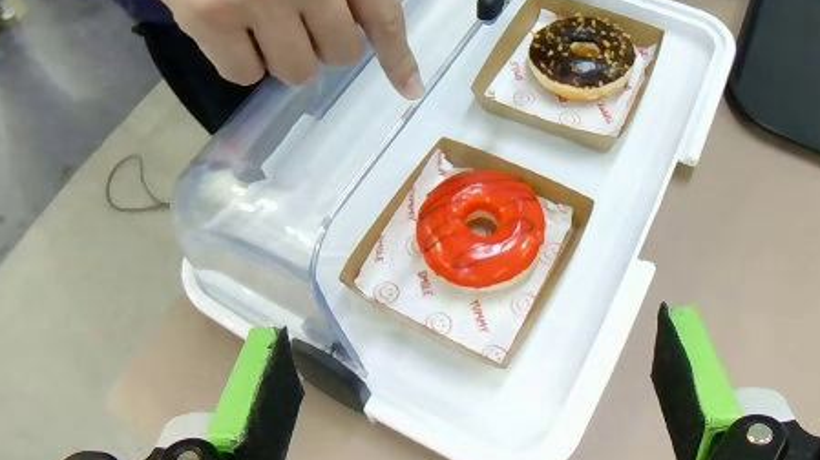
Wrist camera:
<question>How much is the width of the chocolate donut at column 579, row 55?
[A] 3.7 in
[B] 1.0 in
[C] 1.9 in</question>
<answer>A</answer>
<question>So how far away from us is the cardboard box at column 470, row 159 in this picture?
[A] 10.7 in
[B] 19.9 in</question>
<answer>B</answer>
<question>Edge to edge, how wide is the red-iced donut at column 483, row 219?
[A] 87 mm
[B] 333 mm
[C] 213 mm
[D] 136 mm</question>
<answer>A</answer>
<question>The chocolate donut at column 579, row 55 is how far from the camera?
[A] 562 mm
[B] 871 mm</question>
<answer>A</answer>
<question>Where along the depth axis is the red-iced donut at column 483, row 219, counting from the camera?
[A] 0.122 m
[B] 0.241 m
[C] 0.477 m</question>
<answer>C</answer>
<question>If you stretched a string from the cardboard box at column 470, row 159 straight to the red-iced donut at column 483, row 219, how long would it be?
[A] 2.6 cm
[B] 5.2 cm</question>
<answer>B</answer>
